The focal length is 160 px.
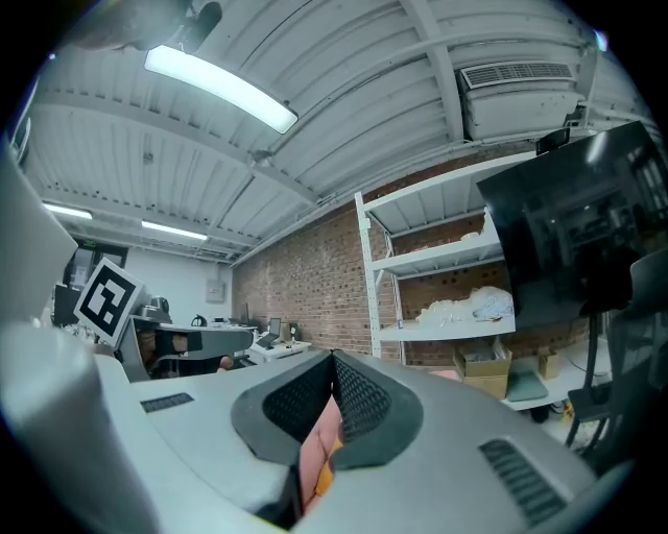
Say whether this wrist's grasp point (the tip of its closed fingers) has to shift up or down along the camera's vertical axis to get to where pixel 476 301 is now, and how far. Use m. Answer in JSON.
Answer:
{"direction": "down", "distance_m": 0.143}

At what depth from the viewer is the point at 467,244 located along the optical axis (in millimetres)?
643

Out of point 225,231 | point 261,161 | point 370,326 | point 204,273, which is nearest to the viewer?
point 261,161

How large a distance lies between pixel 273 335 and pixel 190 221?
8.730ft

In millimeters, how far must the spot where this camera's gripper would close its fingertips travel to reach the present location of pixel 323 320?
1954

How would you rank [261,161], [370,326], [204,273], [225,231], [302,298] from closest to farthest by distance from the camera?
[261,161] < [370,326] < [302,298] < [225,231] < [204,273]

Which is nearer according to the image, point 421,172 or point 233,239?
point 421,172

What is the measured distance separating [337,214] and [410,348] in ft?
5.941

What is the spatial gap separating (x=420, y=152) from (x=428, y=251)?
1686 mm

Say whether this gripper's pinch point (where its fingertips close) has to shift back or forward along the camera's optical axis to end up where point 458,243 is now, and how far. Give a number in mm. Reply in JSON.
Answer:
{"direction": "forward", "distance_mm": 561}

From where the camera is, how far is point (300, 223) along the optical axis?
7.745ft

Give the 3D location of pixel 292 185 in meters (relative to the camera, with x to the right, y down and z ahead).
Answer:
(-0.548, -1.136, 1.895)

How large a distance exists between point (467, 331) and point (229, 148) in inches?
95.14

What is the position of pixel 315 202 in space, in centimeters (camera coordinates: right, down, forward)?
(-27.0, -99.5, 218.2)

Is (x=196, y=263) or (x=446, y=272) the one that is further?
(x=196, y=263)

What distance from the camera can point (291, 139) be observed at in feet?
4.472

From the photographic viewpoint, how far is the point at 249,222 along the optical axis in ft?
9.202

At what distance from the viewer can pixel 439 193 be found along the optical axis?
0.870m

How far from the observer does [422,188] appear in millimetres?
815

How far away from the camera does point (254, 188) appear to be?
1.974m

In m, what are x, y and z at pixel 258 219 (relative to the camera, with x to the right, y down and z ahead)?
(-1.443, -0.979, 2.749)

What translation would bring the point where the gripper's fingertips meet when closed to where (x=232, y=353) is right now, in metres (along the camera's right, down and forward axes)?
(-0.115, 0.046, 0.051)

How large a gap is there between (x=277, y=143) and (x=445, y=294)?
225.1cm

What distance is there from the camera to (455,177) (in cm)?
69.6

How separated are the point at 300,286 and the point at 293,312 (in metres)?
0.417

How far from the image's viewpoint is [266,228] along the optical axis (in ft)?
10.255

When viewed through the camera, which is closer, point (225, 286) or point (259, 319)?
point (259, 319)
